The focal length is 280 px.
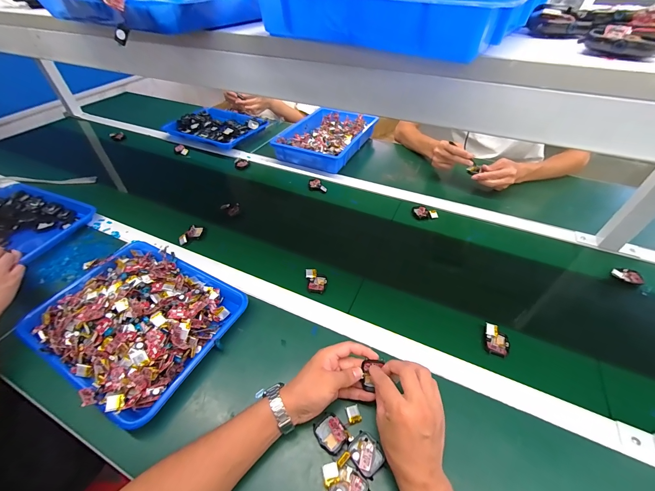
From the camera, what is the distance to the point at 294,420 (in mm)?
375

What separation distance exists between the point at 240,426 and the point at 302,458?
97mm

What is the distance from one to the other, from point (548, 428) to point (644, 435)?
0.13 m

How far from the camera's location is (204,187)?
179.0cm

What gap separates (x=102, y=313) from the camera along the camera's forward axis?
1.473 ft

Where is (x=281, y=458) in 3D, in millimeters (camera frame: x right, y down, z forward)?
(-61, 281, 374)

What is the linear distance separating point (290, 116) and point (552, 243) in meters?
0.97

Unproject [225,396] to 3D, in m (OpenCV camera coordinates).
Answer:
(-0.155, 0.230, 0.433)

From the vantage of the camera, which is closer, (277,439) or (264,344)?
(277,439)

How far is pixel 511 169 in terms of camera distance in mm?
730

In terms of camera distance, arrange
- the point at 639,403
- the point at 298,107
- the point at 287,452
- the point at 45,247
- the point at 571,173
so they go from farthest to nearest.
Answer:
the point at 298,107
the point at 571,173
the point at 45,247
the point at 639,403
the point at 287,452

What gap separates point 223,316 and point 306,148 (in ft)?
1.96

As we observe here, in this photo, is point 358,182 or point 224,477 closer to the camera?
point 224,477

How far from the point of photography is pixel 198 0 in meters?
0.26

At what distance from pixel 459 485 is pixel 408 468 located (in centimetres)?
11.5

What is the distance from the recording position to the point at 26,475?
50.1cm

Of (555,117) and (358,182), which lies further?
(358,182)

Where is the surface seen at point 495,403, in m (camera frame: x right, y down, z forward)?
(0.243, 0.229, 0.411)

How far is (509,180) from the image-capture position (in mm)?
737

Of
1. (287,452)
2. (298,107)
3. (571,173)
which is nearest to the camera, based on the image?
(287,452)

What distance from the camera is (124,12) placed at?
0.23 meters

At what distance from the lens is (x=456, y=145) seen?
0.75 metres

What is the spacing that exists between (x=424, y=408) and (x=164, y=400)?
355 mm
